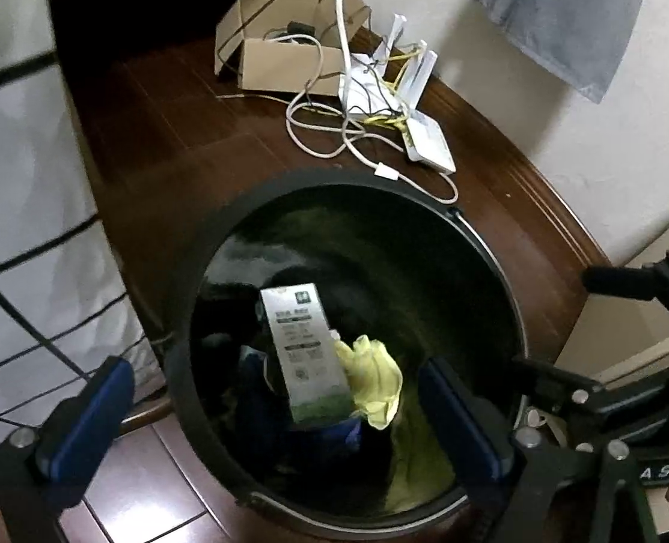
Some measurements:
Operator: How far back from the lens is the spot at pixel column 205, row 166 in cm? Digits only.
Robot: 53.8
Operator: the depth at the spot at pixel column 44, row 397 in cm? Digits only.
Robot: 10.8
Operator: What's the depth to the spot at pixel column 284, row 525 in cm? Digits only.
Robot: 14.7
Operator: What's the range from the camera to the spot at pixel column 259, row 54 in cm? Digits only.
Robot: 57.4
Operator: Along the viewing direction, how far away is the spot at pixel column 388, row 14 in cm? Digits only.
Robot: 73.2
Operator: Depth to the spot at pixel column 174, row 500, please. (Unit: cm) Digits only.
Robot: 31.5
Operator: distance from camera to the spot at pixel column 473, row 492 in cm? Digits only.
Robot: 7.5
